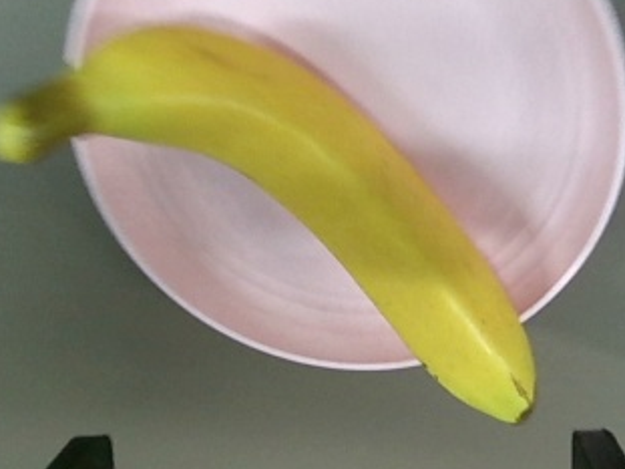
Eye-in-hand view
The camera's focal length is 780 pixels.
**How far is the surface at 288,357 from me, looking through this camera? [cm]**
Roughly 31.6 cm.

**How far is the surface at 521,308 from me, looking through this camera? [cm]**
Roughly 28.6 cm.

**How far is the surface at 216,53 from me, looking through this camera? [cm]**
Roughly 24.5 cm.

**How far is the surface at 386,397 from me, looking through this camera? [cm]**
Roughly 34.7 cm.

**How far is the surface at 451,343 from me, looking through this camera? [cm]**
Roughly 26.2 cm.

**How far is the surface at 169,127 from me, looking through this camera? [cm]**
Roughly 24.5 cm.

